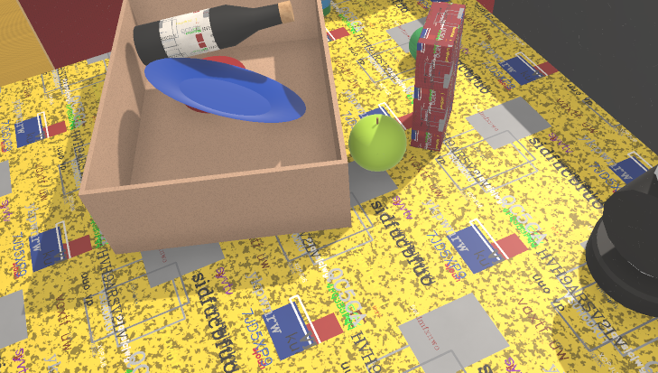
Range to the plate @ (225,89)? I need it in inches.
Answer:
32.4
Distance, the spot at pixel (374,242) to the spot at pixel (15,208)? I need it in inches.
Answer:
19.4
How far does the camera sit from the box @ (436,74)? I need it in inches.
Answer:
27.5
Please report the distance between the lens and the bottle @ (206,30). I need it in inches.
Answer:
32.2
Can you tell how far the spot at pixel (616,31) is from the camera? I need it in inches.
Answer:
40.7
